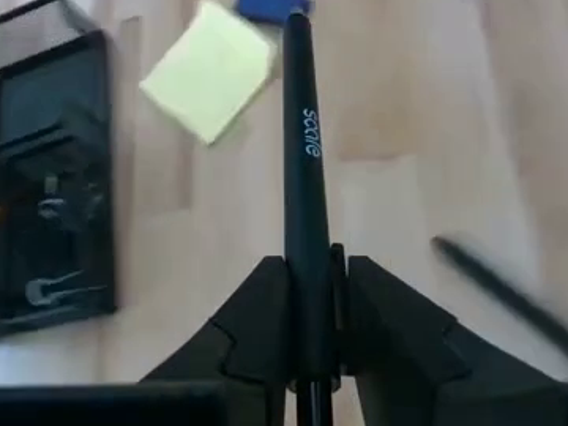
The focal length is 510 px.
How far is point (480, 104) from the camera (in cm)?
27.1
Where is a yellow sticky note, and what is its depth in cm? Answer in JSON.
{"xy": [204, 82], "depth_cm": 32.9}
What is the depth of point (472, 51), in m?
0.282
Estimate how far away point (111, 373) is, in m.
0.287
